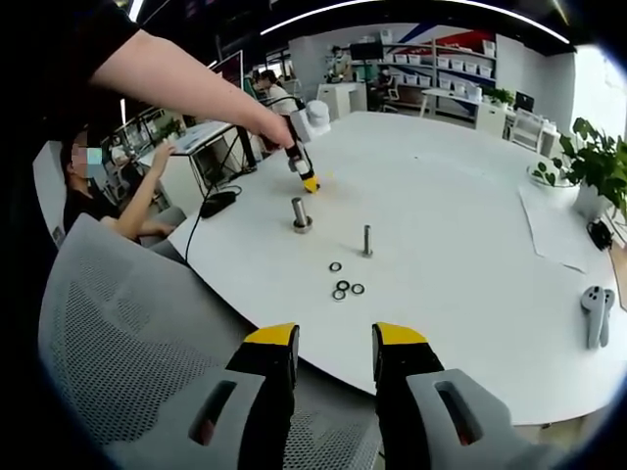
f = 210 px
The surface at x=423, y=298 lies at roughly 255 millimeters from the camera.
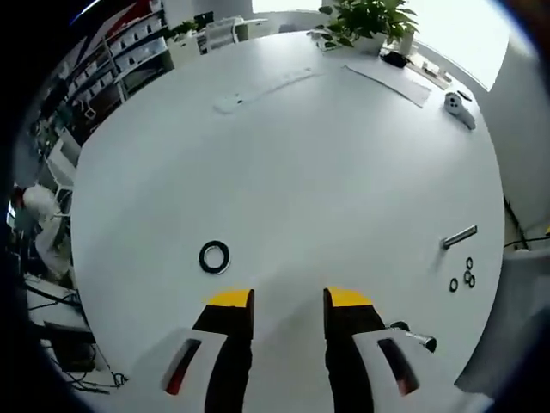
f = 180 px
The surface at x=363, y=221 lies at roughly 184 millimeters from the camera.
